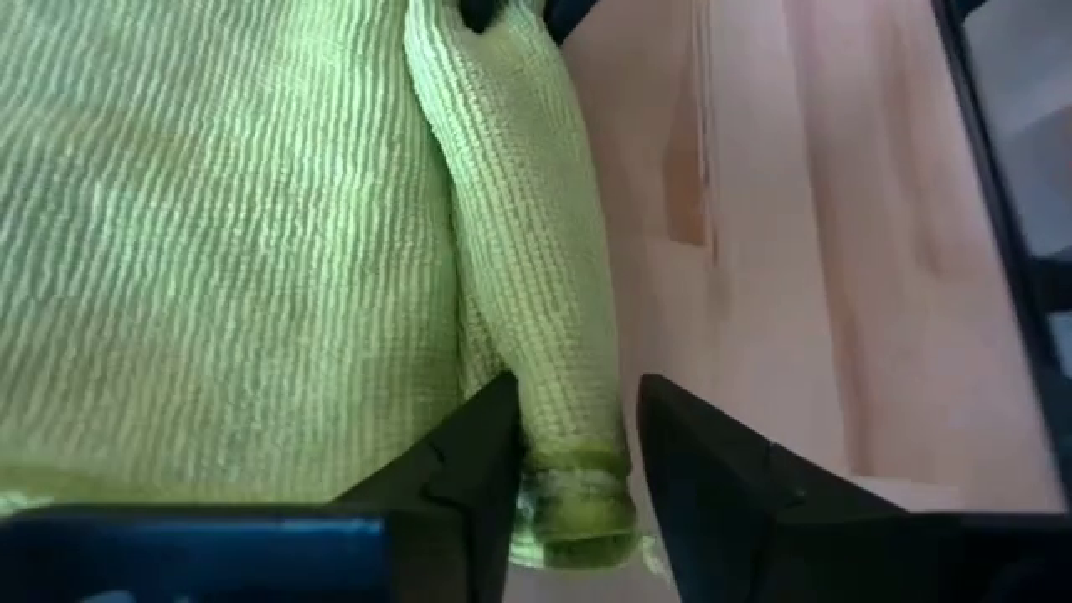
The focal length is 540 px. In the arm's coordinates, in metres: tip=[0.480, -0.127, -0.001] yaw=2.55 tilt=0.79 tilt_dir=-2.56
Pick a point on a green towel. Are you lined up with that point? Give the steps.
Green towel: at (304, 223)
Spot straight below the gripper: (590, 401)
Error right in the image ≈ -0.058 m
Error up in the image ≈ 0.033 m
Image right, in the arm's axes = (cos(yaw), sin(yaw)) = (cos(2.55), sin(2.55)) = (-0.830, 0.558)
Image up, in the arm's axes = (-sin(yaw), cos(yaw)) = (-0.558, -0.830)
Move = error right * image right + error up * image up = -0.058 * (-0.830, 0.558) + 0.033 * (-0.558, -0.830) = (0.030, -0.060) m
Target = tip + move = (0.480, -0.127) + (0.030, -0.060) = (0.510, -0.187) m
Distance to move = sqrt(0.030^2 + (-0.060)^2) = 0.067 m
Lined up (within 0.02 m)? 0.067 >= 0.02, so no
